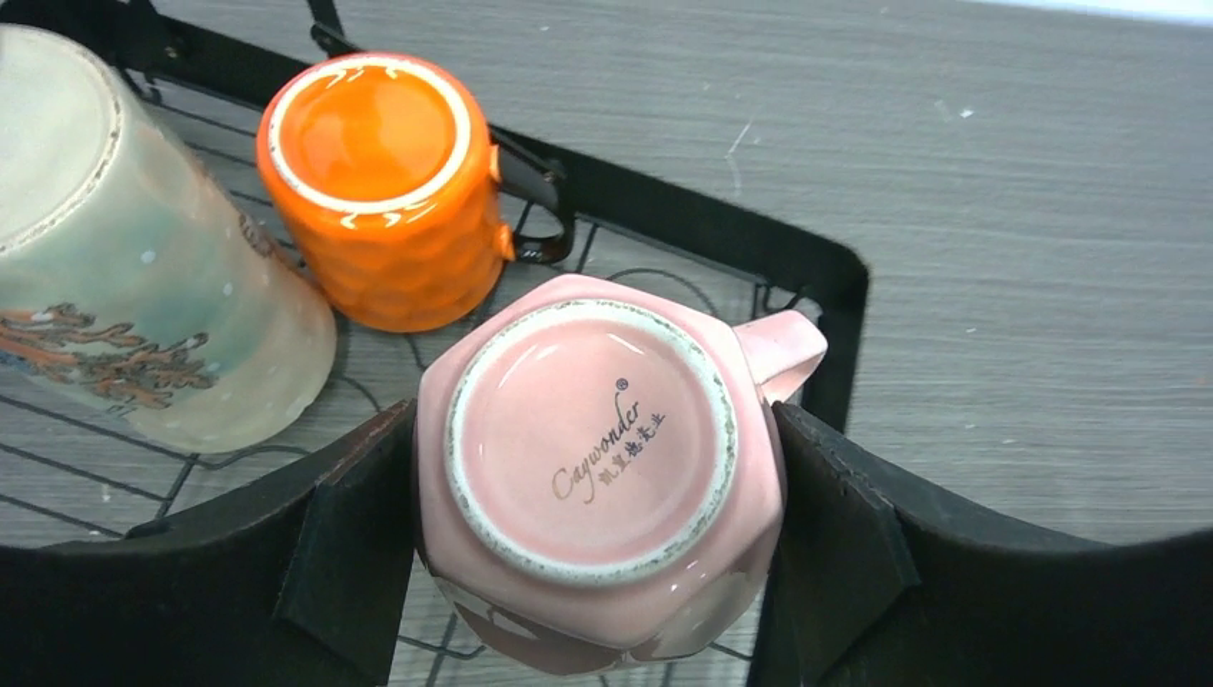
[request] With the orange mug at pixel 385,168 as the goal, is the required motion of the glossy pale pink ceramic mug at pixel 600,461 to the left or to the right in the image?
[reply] left
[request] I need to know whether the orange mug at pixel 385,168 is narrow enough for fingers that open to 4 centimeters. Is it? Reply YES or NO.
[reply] NO
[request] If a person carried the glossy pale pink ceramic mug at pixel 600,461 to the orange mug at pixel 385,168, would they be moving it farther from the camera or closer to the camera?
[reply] farther
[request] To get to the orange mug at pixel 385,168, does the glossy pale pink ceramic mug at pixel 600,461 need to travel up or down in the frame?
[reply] up
